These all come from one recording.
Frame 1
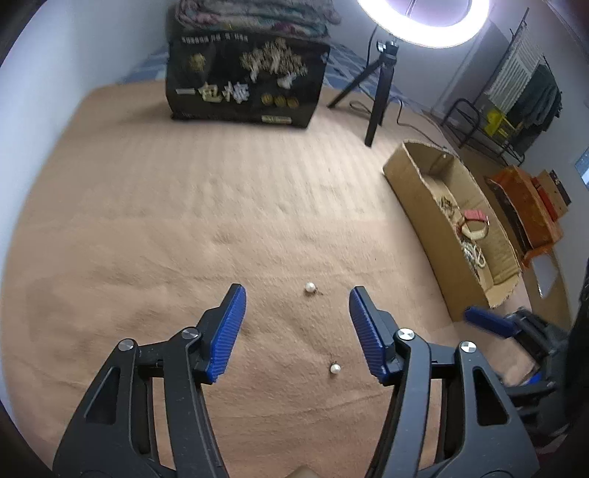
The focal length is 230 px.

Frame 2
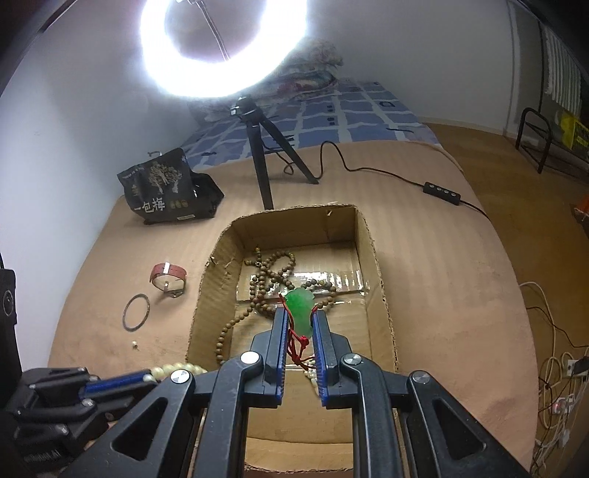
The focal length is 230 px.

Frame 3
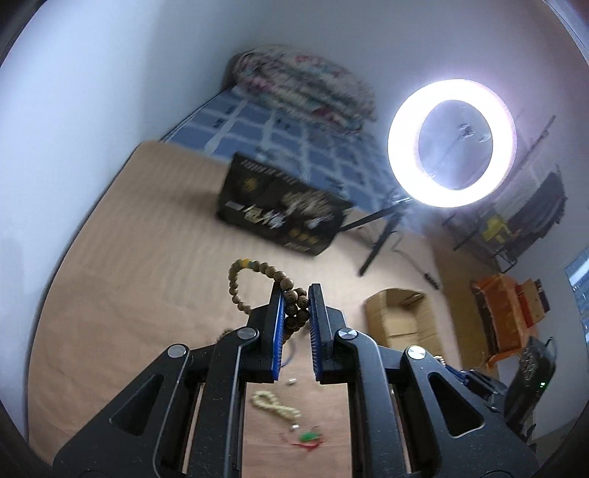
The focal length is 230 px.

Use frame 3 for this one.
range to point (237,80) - 87.0 cm
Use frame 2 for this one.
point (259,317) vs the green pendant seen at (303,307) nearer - the green pendant seen at (303,307)
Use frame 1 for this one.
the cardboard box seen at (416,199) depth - 26.9 cm
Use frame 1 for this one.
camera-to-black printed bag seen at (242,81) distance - 27.3 cm
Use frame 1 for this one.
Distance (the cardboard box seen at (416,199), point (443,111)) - 235.8 cm
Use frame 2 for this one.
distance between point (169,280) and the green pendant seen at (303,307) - 30.1 cm
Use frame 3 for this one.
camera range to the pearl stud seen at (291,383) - 29.0 cm
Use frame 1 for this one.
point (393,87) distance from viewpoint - 74.5 cm
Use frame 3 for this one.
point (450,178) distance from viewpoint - 36.1 cm
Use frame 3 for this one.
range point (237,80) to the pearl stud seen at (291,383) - 113.8 cm
